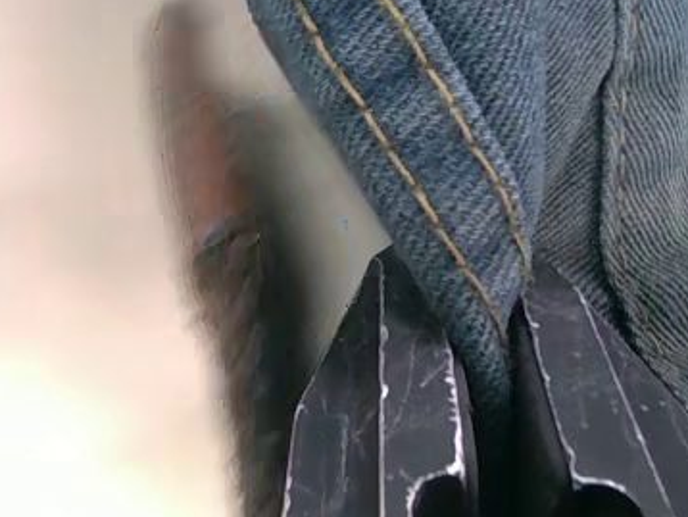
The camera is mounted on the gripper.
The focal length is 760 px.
Query: What's farther from the viewpoint: pixel column 600, row 133 or pixel column 385, row 204?
Options: pixel column 385, row 204 | pixel column 600, row 133
Result: pixel column 600, row 133
Query: What's the distance from my viewpoint to pixel column 448, row 85?
Options: 0.127 meters | 0.071 meters | 0.407 meters | 0.228 meters
Result: 0.071 meters
Query: please estimate depth for pixel column 529, row 245
Options: 0.075 meters | 0.018 meters | 0.037 meters | 0.009 meters
Result: 0.075 meters
